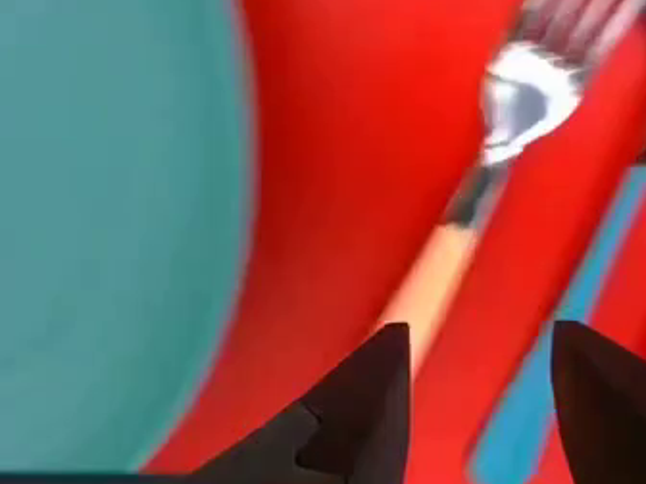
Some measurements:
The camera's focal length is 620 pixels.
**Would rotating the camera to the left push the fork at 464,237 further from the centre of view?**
yes

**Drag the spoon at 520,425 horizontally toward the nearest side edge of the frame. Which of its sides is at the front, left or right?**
right

